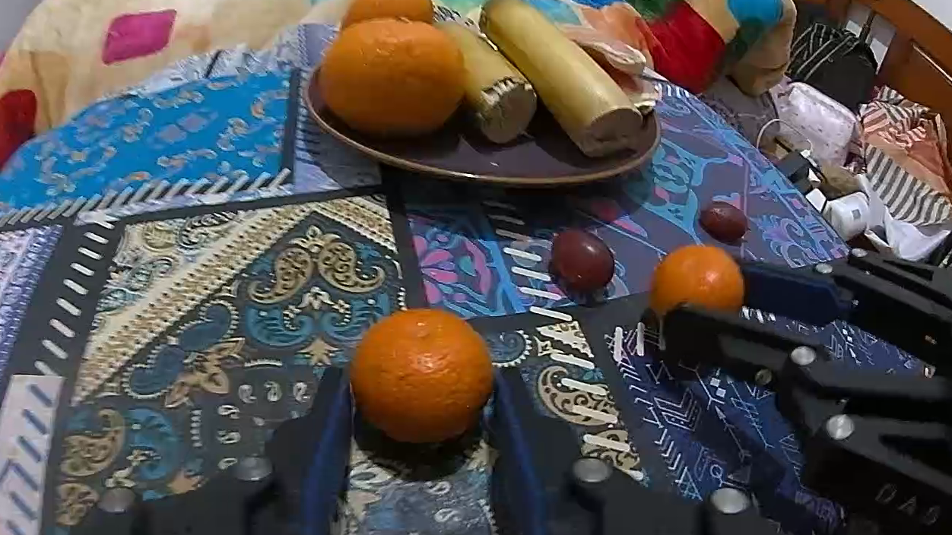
[request] What distance separates the brown plate at 543,158 from the orange at 420,368? Report lengths in centimetres. Answer in JSON.
[reply] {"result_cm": 14.3}
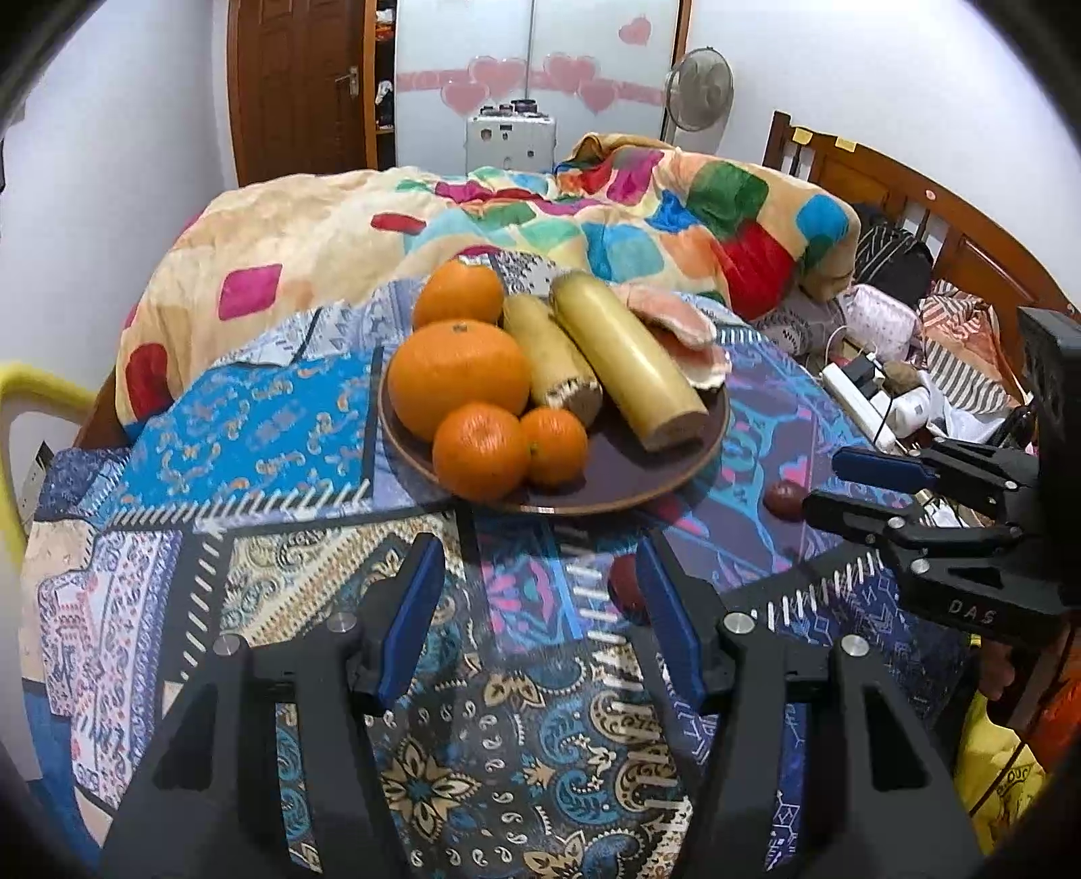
[request] What distance separates the brown plate at 621,477 from the colourful blanket at 317,251? Report lengths in centimetres. Answer in JSON.
[reply] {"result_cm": 48.5}
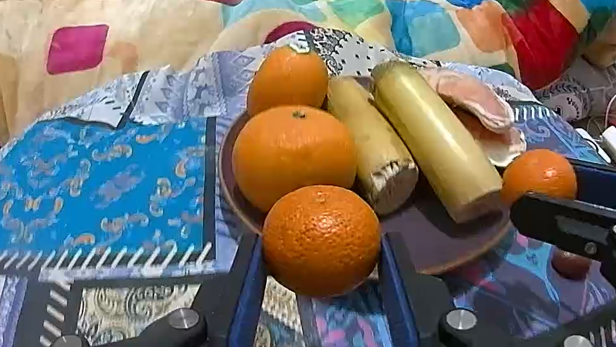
[request] What distance separates the brown plate at 439,244 from the orange at 321,235? Report lengths in centimetres. Answer in JSON.
[reply] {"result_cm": 11.7}
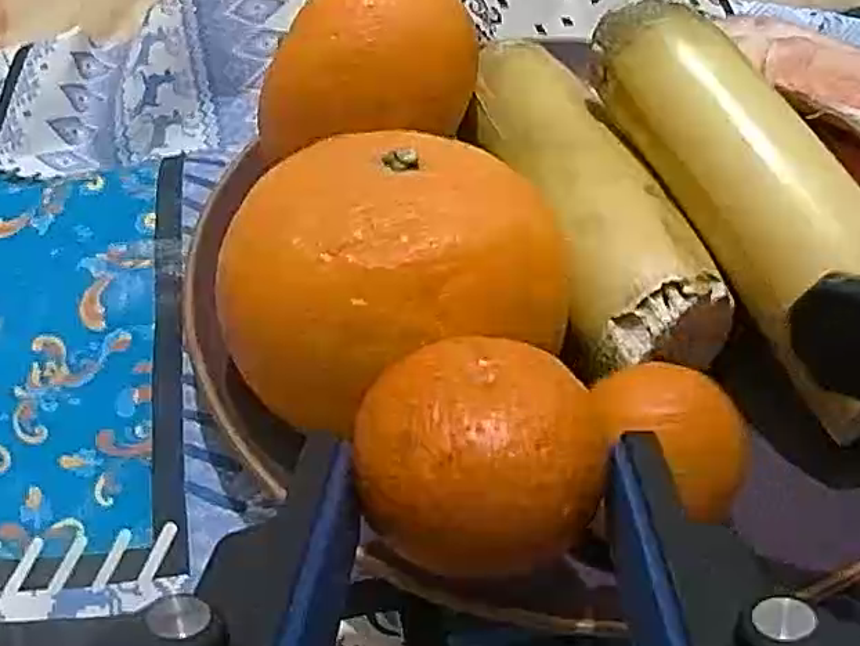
[request] What distance separates the orange at 483,451 from the brown plate at 828,513? Report lengths in centimetres. Answer in JSON.
[reply] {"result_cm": 8.5}
